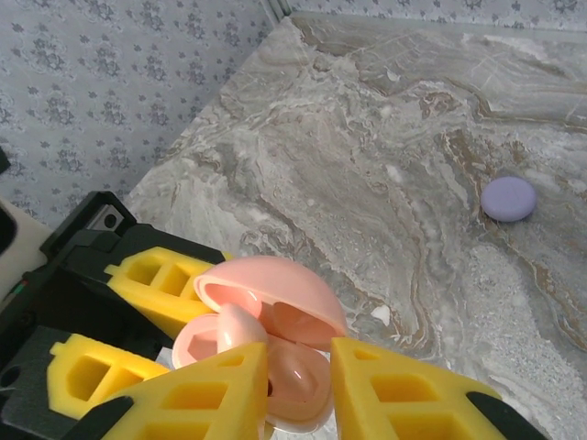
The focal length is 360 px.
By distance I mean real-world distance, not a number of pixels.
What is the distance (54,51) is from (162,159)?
0.233 metres

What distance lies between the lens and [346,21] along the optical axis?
2.162 ft

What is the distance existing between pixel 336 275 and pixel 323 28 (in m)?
0.500

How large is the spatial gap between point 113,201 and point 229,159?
45.6cm

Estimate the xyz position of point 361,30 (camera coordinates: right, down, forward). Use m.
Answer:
(0.118, -0.334, 0.625)

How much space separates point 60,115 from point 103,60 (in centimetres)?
11.9

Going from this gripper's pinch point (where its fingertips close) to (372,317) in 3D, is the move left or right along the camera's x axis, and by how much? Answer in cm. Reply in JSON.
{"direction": "right", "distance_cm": 8.2}

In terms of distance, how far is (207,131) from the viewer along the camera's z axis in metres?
0.669

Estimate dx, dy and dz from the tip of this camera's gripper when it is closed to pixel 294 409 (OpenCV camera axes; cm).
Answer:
(-0.1, 1.6, 0.4)

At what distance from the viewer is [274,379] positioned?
9.8 cm

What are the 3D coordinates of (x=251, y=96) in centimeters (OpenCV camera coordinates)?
(-8.0, -23.0, 66.5)

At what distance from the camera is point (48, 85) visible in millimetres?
570

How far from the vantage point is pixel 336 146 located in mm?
518

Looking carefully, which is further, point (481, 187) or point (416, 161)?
point (416, 161)

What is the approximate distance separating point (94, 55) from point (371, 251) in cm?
56.0

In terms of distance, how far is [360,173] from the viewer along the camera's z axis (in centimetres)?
47.5

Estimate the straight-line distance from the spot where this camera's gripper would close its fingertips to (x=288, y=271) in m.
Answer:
0.022

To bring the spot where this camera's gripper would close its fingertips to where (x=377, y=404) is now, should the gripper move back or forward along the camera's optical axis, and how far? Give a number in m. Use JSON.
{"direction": "back", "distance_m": 0.033}

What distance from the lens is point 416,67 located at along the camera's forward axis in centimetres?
52.8

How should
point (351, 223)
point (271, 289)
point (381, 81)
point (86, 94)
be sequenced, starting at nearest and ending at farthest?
point (271, 289), point (351, 223), point (381, 81), point (86, 94)

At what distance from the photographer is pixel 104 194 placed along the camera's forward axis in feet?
0.507

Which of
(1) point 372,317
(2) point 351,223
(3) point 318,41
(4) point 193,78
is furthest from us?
(4) point 193,78

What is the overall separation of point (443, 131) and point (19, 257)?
0.454 m

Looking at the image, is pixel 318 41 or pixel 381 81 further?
pixel 318 41

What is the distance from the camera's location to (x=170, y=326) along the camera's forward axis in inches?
4.93

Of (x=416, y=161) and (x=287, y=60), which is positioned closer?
(x=416, y=161)

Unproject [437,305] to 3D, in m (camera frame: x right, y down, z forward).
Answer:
(0.143, 0.086, 0.357)
